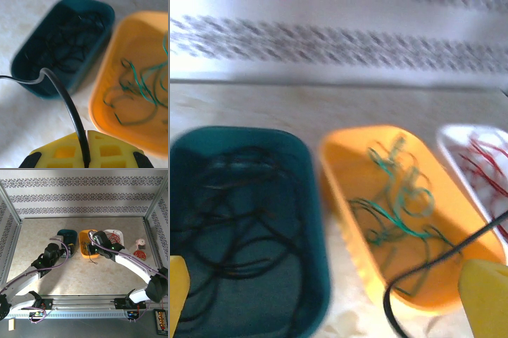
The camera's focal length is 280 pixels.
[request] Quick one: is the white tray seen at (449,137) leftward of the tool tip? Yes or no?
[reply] no
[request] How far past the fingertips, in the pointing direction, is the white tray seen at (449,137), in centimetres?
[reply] approx. 36.9 cm
